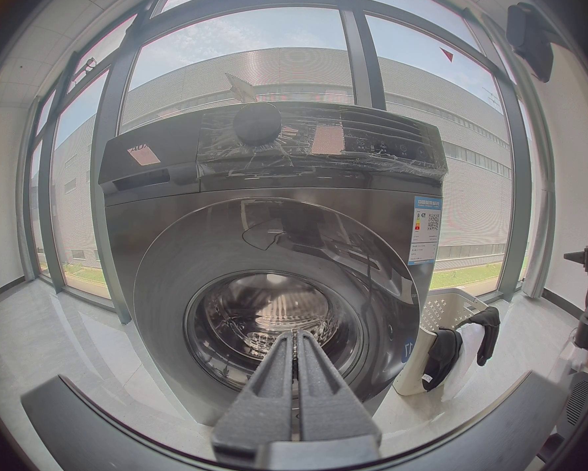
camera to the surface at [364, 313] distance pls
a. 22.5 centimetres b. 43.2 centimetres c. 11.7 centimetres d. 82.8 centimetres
a

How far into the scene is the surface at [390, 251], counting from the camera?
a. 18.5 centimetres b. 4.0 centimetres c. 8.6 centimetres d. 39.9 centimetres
a

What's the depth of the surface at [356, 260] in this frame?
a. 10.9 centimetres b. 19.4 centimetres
b

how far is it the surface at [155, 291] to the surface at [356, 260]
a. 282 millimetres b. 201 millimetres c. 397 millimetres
a

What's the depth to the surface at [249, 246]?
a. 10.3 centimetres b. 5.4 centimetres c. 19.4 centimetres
c

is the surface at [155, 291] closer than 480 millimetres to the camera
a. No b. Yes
b

